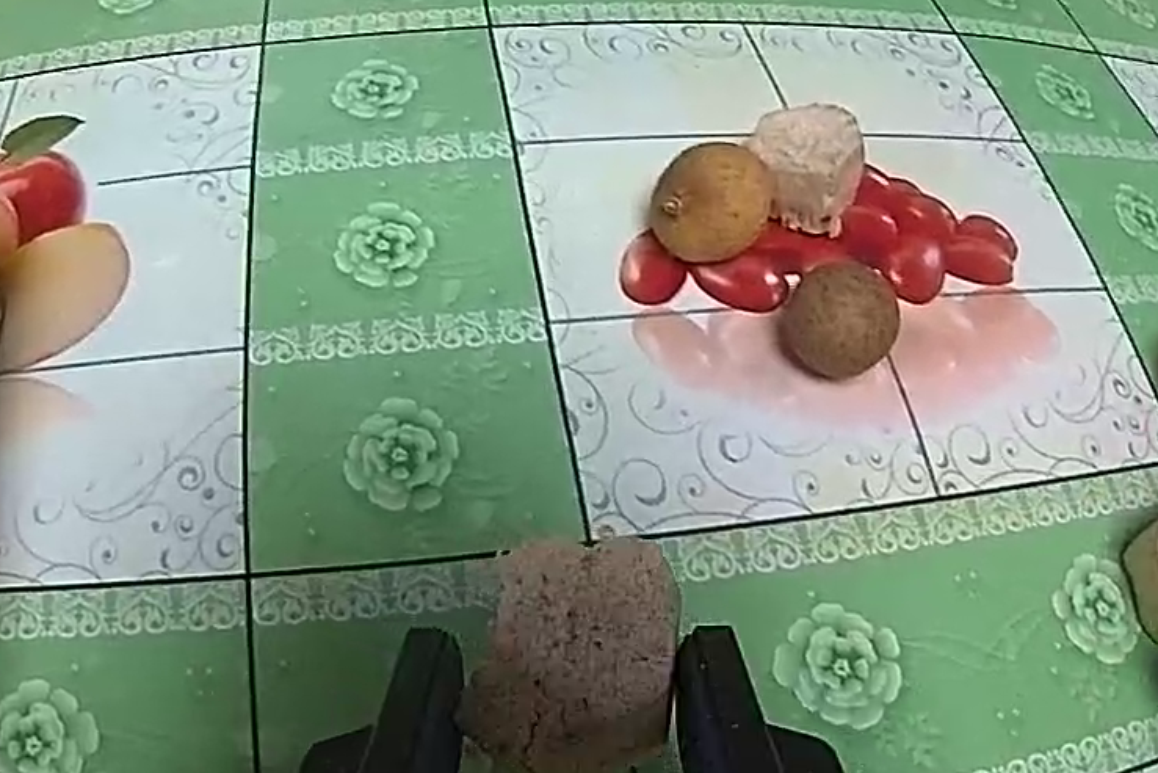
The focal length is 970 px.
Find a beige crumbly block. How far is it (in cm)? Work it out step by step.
Position in the image: (574, 690)
Endpoints: (485, 659), (672, 678)
Size in the image = sqrt((672 - 485)**2 + (678 - 659)**2) = 188 px
Actual size ~ 2.3 cm
Depth = focal length * actual size / size in the image = 970 * 2.3 / 188 = 11.9 cm
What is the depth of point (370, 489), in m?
0.165
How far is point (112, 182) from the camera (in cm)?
19.8
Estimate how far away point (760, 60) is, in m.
0.237
